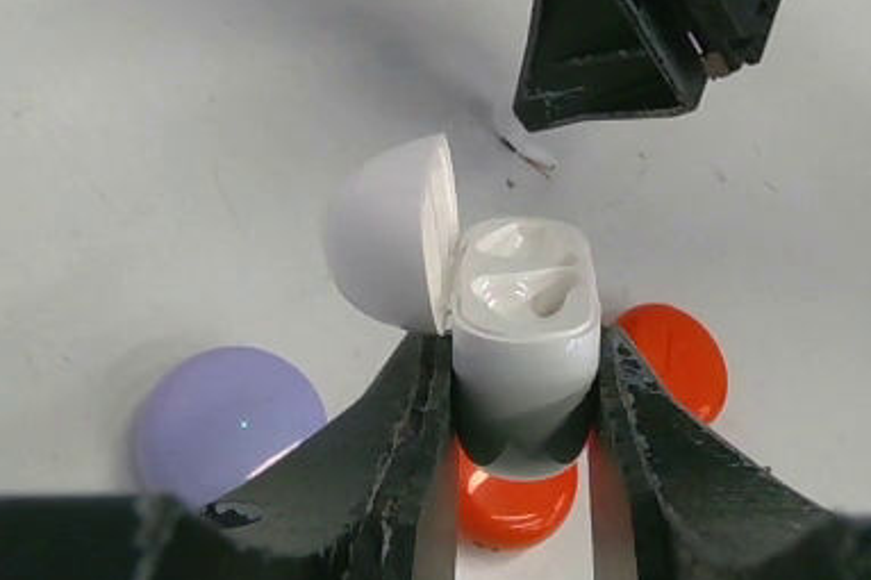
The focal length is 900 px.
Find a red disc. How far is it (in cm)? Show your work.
Position in the image: (676, 344)
Edges: (647, 305), (723, 408)
Size in the image = sqrt((723 - 647)**2 + (408 - 305)**2) = 128 px
Real size ~ 4.4 cm
Depth = focal length * real size / size in the image = 900 * 4.4 / 128 = 30.9 cm
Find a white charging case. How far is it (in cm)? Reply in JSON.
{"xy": [505, 285], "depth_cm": 12.7}
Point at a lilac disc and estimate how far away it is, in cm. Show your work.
Position in the image: (233, 410)
Edges: (139, 472), (294, 368)
Size in the image = sqrt((294 - 139)**2 + (472 - 368)**2) = 187 px
Real size ~ 4.7 cm
Depth = focal length * real size / size in the image = 900 * 4.7 / 187 = 22.6 cm
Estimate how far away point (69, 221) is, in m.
0.258
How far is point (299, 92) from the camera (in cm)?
32.0
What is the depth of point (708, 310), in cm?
35.9
